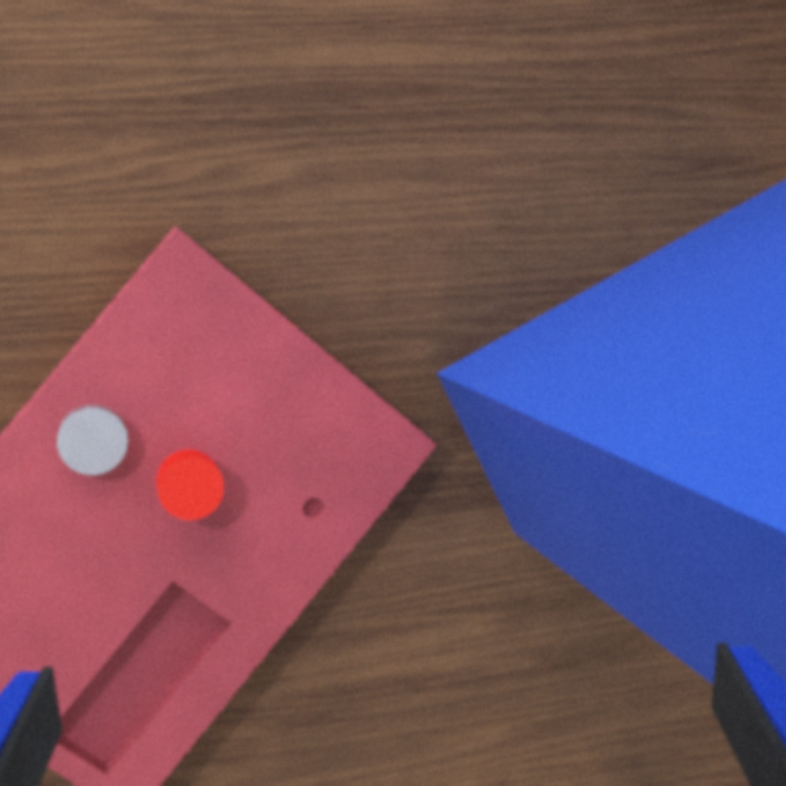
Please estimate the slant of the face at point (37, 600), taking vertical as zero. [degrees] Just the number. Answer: 90
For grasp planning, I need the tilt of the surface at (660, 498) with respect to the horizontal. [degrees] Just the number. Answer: 90
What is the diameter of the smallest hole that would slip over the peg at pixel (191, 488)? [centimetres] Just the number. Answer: 2
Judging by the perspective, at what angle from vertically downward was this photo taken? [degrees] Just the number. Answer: 17
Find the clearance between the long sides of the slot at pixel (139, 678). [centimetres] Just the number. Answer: 3
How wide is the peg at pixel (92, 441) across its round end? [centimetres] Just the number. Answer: 2
